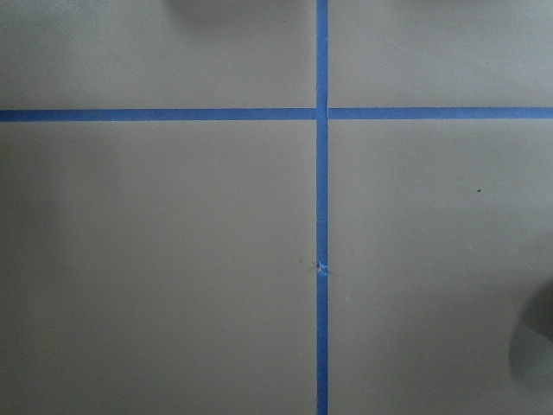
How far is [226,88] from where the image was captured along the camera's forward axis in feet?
1.120

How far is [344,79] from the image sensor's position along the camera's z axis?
0.342m

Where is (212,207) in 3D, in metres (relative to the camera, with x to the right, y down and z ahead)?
(-0.056, -0.002, 0.346)

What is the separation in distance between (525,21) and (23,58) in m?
0.428

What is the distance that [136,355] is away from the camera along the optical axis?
1.156 feet

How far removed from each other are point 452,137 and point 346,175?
0.315 feet

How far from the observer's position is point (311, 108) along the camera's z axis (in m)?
0.343

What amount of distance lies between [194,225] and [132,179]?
0.216ft

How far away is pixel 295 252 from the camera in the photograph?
1.144 ft

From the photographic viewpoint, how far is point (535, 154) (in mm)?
346

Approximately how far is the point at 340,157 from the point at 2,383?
1.172 ft

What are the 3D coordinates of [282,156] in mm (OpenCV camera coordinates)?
(4, -45, 344)

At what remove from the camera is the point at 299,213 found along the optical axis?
347mm

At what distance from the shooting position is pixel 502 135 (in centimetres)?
34.5

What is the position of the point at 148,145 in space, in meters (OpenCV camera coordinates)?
(-0.110, -0.055, 0.343)

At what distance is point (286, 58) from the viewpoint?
0.341 m

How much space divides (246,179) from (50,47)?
200mm

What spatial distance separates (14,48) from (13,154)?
0.089m
